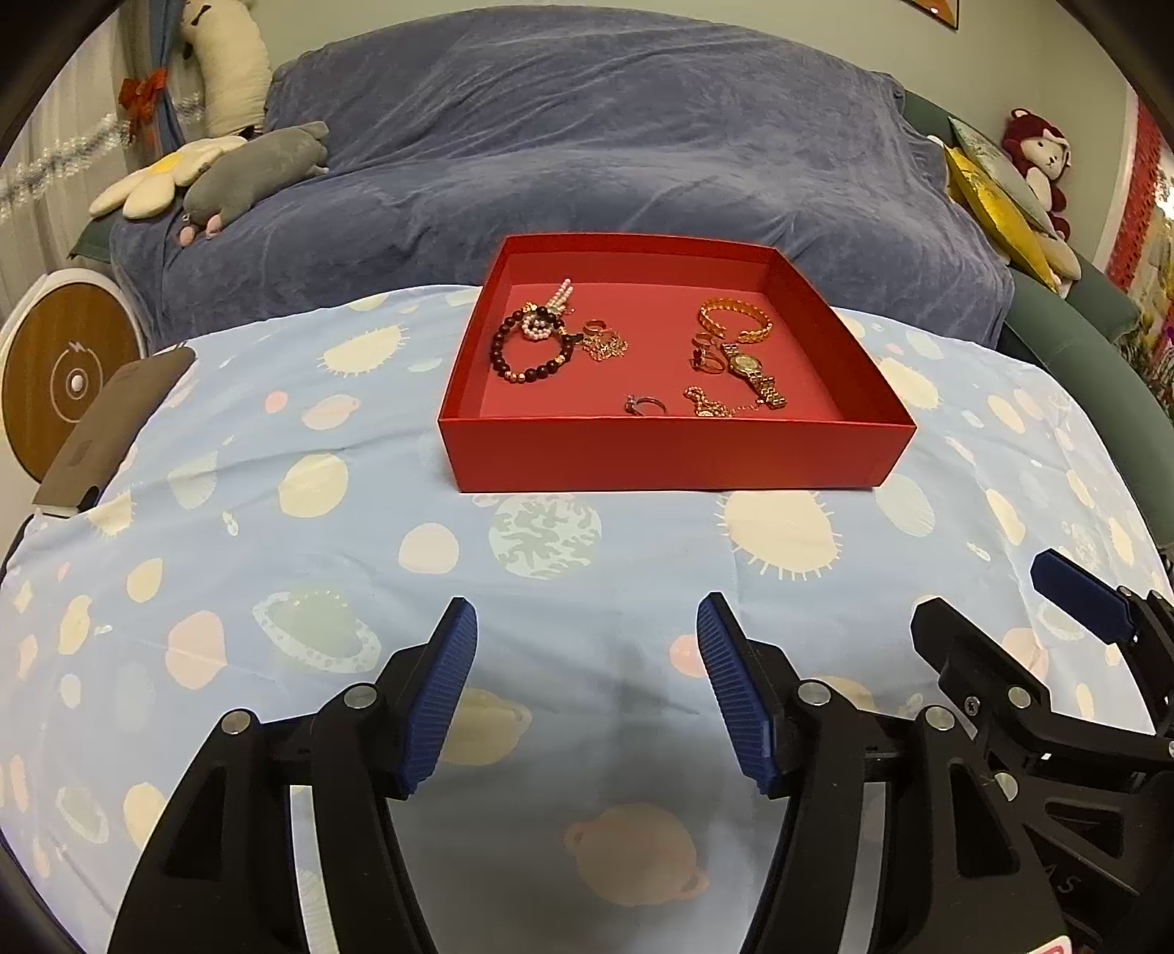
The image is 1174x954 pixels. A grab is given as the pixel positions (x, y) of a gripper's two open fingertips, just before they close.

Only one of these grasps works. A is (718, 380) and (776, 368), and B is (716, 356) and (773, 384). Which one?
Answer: A

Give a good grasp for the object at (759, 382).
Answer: [[726, 381], [772, 370]]

